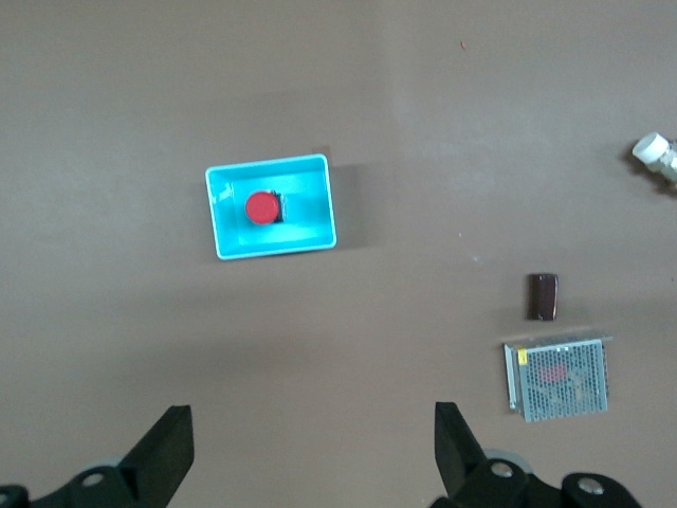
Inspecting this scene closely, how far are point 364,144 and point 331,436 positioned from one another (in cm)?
41.0

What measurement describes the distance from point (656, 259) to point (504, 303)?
0.695 feet

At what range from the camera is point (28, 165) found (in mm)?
553

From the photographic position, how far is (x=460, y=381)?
0.573m

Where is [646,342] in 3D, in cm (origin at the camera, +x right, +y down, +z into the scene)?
(42.1, 11.6, 56.1)

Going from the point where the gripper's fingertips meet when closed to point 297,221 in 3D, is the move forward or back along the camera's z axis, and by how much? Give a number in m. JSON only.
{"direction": "forward", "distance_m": 0.389}

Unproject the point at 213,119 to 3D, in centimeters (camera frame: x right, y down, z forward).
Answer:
(-17.1, -18.5, 54.1)

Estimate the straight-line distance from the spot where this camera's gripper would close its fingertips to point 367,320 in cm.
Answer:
40.5

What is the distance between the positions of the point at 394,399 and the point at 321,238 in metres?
0.249

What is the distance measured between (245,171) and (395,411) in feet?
1.258

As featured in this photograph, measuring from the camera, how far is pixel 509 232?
0.549 metres

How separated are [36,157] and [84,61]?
14.3 centimetres

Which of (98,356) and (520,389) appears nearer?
(520,389)

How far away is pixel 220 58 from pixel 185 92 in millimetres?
64

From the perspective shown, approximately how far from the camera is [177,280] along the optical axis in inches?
22.27

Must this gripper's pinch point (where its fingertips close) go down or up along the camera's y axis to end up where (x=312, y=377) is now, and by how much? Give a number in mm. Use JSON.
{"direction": "down", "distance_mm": 105}

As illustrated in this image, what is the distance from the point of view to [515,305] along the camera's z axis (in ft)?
1.836

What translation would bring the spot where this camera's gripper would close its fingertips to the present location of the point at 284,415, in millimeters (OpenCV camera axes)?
(-72, 161, 419)

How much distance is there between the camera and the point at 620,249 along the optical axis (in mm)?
549

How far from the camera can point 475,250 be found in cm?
55.3

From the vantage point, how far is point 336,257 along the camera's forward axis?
55.8 cm

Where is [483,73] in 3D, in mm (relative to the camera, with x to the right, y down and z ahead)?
(184, -240, 528)

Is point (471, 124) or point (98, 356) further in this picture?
point (98, 356)

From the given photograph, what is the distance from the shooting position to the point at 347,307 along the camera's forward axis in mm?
565
